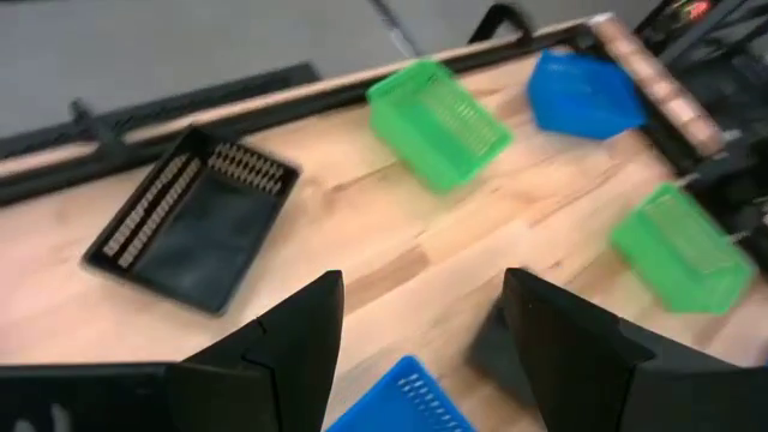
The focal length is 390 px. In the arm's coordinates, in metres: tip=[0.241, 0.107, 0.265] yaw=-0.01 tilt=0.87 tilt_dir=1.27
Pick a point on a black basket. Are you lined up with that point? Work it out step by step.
Black basket: pixel (192, 222)
Where the gripper would land if it went straight down: (302, 378)
Offset right in the picture ≈ -0.118 m
Offset up in the picture ≈ 0.137 m
Picture right, in the arm's axes = (cos(yaw), sin(yaw)) = (cos(-0.01), sin(-0.01)) = (1.000, -0.010)
Picture up, in the arm's axes = (-sin(yaw), cos(yaw)) = (0.010, 1.000)
Move = offset right · picture right + offset up · picture up = -0.118 · (1.000, -0.010) + 0.137 · (0.010, 1.000) = (-0.117, 0.138) m
Goal = tip + move = (0.241, 0.107) + (-0.117, 0.138) = (0.124, 0.245) m
Length of the move = √((-0.117)² + 0.138²) = 0.181 m
Lined up (within 0.02 m)? 0.181 ≥ 0.02, so no
